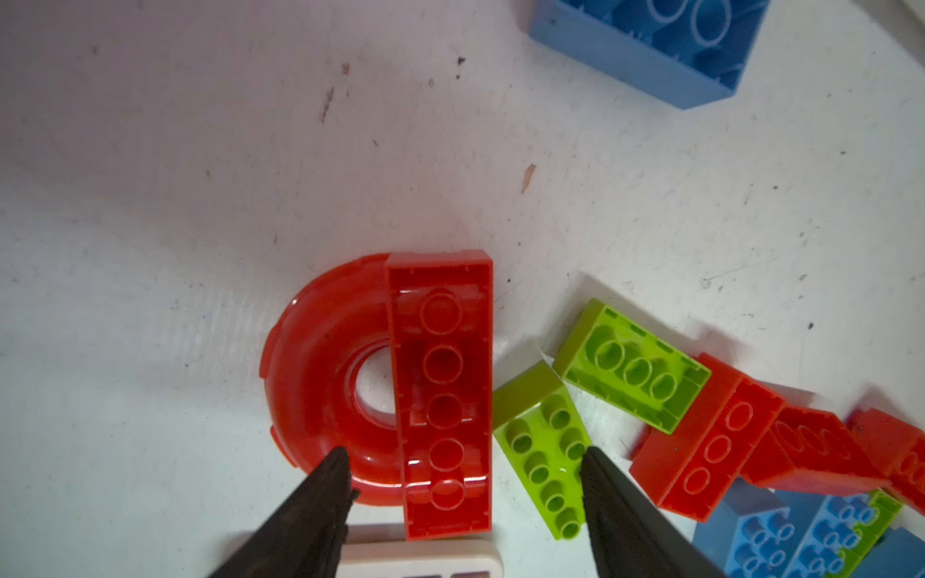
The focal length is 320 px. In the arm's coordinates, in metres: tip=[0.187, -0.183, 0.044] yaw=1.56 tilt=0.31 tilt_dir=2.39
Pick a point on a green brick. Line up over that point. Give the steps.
Green brick: at (546, 451)
Where the gripper would land: (451, 429)
Error right in the picture ≈ 0.037 m
Error up in the picture ≈ -0.017 m
Picture right, in the arm's axes = (cos(yaw), sin(yaw)) = (cos(1.56), sin(1.56)) = (0.011, 1.000)
Picture up, in the arm's axes = (-sin(yaw), cos(yaw)) = (-1.000, 0.011)
Move = error right × picture right + error up × picture up = 0.037 × (0.011, 1.000) + (-0.017) × (-1.000, 0.011) = (0.017, 0.037) m
Target = tip + move = (0.187, -0.183) + (0.017, 0.037) = (0.204, -0.146) m
Length of the move = √(0.017² + 0.037²) = 0.041 m
Lined up before moving (within 0.02 m)? 0.041 ≥ 0.02, so no
